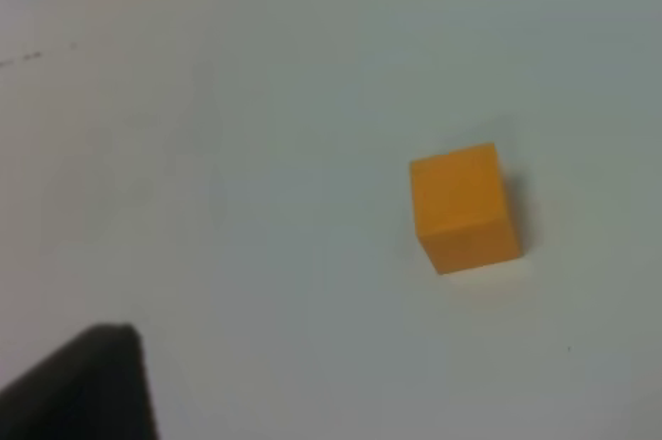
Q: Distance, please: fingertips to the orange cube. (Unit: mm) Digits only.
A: 204
